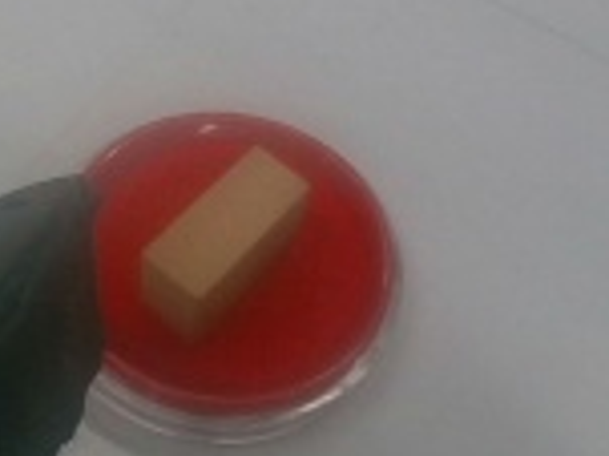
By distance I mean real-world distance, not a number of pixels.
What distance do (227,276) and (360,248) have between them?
0.044 m

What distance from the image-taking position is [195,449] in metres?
0.188

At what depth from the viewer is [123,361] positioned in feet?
0.586

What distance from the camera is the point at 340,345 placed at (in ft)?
0.618

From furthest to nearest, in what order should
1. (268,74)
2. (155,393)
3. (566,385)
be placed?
(268,74) → (566,385) → (155,393)

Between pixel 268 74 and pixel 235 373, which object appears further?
pixel 268 74

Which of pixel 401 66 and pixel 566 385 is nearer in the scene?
pixel 566 385

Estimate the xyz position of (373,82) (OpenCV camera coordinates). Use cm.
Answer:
(2.0, -4.1, 24.9)

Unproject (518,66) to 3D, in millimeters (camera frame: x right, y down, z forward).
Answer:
(64, -49, 262)

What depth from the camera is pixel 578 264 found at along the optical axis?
22.9cm

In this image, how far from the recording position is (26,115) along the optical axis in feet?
0.732

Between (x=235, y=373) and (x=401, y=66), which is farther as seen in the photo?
(x=401, y=66)

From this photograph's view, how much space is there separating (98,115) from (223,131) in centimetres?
3.7

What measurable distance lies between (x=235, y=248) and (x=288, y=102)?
8.0 centimetres

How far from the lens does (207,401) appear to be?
177mm

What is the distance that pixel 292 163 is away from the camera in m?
0.211

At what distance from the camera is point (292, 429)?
0.194 metres

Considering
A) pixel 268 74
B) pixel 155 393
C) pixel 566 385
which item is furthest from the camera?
pixel 268 74

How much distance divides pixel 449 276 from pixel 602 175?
60mm

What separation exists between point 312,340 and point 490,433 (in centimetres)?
4.9

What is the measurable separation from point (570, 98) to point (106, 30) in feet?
0.445

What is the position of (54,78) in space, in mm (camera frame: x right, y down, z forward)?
(-66, -39, 230)

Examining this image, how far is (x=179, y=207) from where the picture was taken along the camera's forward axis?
7.84 inches
